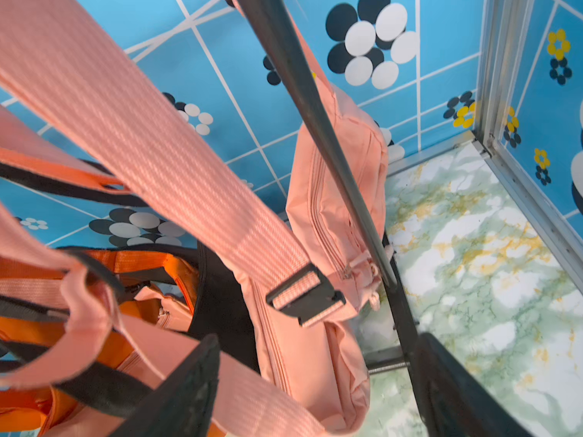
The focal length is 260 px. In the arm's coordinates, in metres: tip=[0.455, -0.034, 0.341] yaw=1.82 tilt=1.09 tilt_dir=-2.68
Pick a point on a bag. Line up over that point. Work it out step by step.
Bag: pixel (50, 56)
Going straight down, the gripper lands at: (403, 376)
Offset right in the image ≈ -0.058 m
Offset up in the image ≈ 0.073 m
Image right, in the arm's axes = (cos(yaw), sin(yaw)) = (cos(1.82), sin(1.82)) = (-0.247, 0.969)
Image up, in the arm's axes = (-sin(yaw), cos(yaw)) = (-0.969, -0.247)
Move = offset right × image right + offset up × image up = -0.058 × (-0.247, 0.969) + 0.073 × (-0.969, -0.247) = (-0.056, -0.074) m
Target = tip + move = (0.455, -0.034) + (-0.056, -0.074) = (0.399, -0.108) m
Distance to move = √((-0.056)² + (-0.074)²) = 0.093 m
Lined up already (within 0.02 m)? 0.093 ≥ 0.02, so no
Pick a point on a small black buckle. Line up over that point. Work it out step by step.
Small black buckle: pixel (312, 303)
Going straight down, the gripper lands at: (403, 376)
Offset right in the image ≈ -0.039 m
Offset up in the image ≈ 0.040 m
Image right, in the arm's axes = (cos(yaw), sin(yaw)) = (cos(1.82), sin(1.82)) = (-0.247, 0.969)
Image up, in the arm's axes = (-sin(yaw), cos(yaw)) = (-0.969, -0.247)
Move = offset right × image right + offset up × image up = -0.039 × (-0.247, 0.969) + 0.040 × (-0.969, -0.247) = (-0.029, -0.048) m
Target = tip + move = (0.455, -0.034) + (-0.029, -0.048) = (0.426, -0.082) m
Distance to move = √((-0.029)² + (-0.048)²) = 0.056 m
Lined up already (within 0.02 m)? 0.056 ≥ 0.02, so no
